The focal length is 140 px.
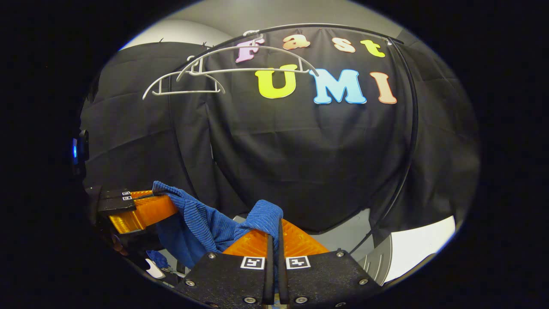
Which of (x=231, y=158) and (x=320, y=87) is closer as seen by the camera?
(x=320, y=87)

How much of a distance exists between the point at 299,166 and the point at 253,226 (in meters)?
0.82

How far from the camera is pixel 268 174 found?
1.00 m

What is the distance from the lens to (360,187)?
0.90 m

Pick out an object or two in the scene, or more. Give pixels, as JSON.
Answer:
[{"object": "container wall", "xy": [380, 260]}, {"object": "garment", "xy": [202, 221]}]

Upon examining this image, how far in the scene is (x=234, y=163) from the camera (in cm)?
110.2

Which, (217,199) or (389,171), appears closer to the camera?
(389,171)

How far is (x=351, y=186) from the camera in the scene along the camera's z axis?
901 mm

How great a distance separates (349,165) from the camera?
82.9 centimetres

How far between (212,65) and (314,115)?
1040mm

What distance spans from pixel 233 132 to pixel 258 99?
338 millimetres

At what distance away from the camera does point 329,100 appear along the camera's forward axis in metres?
0.75

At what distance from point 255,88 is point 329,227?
148.5 centimetres

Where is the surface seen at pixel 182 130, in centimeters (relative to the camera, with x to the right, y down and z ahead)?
(-76.7, -25.3, 92.3)

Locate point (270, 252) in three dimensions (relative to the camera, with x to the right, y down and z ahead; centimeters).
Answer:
(-0.4, 8.2, 8.2)

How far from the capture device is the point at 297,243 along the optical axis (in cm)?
9.3

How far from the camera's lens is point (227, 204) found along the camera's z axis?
1.24 meters
